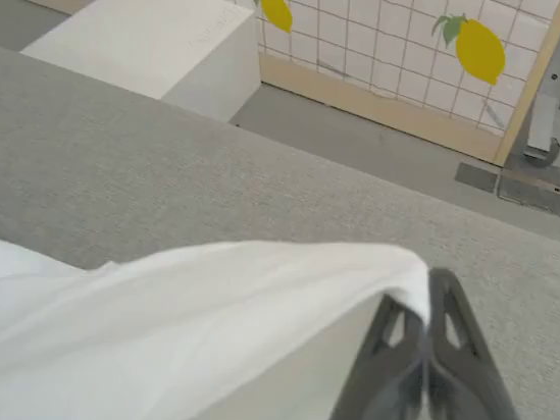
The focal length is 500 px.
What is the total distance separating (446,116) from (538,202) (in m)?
0.22

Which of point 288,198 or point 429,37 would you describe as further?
point 429,37

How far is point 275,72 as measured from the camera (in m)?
0.95

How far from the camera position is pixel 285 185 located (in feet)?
1.13

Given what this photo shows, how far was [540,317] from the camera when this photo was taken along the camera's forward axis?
26.8 cm

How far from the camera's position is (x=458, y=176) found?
83.1 cm

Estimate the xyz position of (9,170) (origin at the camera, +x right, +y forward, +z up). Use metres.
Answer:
(-0.157, 0.342, 0.023)

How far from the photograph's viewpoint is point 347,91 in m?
0.89

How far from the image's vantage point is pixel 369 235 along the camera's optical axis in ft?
1.01

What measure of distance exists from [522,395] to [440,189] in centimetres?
60.8

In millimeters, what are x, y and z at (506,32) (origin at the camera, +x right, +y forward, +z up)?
(315, 669, 255)

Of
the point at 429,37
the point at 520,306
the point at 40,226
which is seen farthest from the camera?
the point at 429,37

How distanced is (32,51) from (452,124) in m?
0.63

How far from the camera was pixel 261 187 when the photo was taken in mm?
341

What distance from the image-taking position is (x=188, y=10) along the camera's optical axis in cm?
86.9

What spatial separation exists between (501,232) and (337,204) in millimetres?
113

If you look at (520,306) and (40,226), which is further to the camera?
(40,226)

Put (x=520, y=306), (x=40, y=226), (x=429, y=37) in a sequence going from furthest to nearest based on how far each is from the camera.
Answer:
1. (x=429, y=37)
2. (x=40, y=226)
3. (x=520, y=306)

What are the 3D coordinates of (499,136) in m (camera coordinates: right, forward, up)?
(0.363, 0.793, 0.127)

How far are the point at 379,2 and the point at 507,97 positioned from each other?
0.24m

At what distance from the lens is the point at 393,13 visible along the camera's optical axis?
2.441 feet

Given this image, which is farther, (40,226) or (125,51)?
(125,51)

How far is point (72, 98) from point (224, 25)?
0.50m
